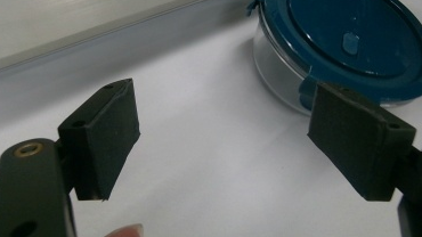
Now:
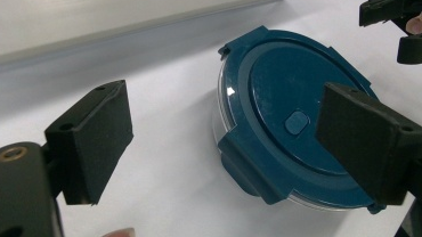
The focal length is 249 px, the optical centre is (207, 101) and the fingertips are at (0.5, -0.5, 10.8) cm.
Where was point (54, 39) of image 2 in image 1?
[61, 35]
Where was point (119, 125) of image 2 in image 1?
[127, 123]
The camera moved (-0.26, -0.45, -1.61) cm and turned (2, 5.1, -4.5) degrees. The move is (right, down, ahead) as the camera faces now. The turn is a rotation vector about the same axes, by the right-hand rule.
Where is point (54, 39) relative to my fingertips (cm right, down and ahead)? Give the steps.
In image 1: (61, 35)
Lens distortion: small
Corrected for the turn = (61, 35) rotated by (-2, -5.1, 4.5) degrees = (37, 28)
Parallax in x = 37 - 54 = -17 px
Pixels from centre = 37 - 207 = -170 px
Depth = (focal length · move right - pixels from centre · move ahead) / parallax = (249 · (-0.26) - (-170) · (-1.61)) / (-17) = (-64.74 - 273.7) / (-17) = -338.44 / (-17) = 19.9 cm
Right of the camera ≈ -12.4 cm
Down from the camera ≈ -5.1 cm
From the fingertips = (right, down, depth) - fingertips = (-12.4, -5.1, 19.9) - (0.5, -0.5, 10.8) = (-12.9, -4.6, 9.1) cm
Would closing now pinch that exact spot? no
